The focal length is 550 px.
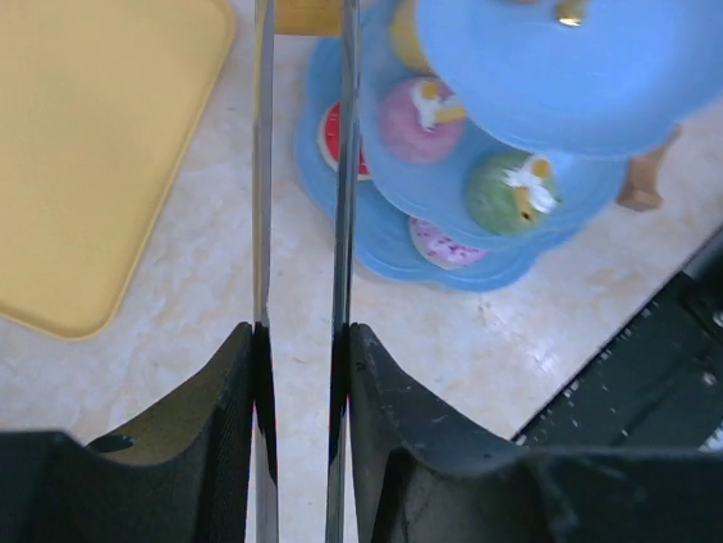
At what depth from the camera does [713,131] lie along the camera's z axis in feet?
1.74

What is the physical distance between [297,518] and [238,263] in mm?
210

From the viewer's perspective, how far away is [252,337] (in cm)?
13.0

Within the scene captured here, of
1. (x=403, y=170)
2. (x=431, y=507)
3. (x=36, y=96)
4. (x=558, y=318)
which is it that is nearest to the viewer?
(x=431, y=507)

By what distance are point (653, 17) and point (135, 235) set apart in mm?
367

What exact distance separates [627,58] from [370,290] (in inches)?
9.85

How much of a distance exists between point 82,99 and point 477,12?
12.74 inches

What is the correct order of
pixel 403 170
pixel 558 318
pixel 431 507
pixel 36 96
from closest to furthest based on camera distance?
pixel 431 507 → pixel 403 170 → pixel 36 96 → pixel 558 318

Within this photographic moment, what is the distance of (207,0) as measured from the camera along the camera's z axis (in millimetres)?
450

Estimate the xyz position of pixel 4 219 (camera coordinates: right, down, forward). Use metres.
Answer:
(-0.283, -0.041, 0.409)

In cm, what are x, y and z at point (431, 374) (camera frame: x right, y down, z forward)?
(5.7, 8.5, 46.8)

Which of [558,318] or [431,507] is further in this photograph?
[558,318]

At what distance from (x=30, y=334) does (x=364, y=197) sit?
0.29 metres

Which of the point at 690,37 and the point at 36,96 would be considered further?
the point at 36,96

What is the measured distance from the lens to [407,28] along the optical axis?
340mm

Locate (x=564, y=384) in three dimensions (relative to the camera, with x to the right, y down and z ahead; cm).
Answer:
(17.2, 9.6, 49.1)

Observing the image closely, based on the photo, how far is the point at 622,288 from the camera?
504 mm

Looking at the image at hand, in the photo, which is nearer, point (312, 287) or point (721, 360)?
point (312, 287)

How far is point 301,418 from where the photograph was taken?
44.6cm

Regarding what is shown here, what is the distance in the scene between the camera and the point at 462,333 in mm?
475

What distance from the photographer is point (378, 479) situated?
0.09 metres

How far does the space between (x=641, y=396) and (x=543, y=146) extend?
32.1cm

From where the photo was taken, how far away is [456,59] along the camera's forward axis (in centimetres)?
26.4
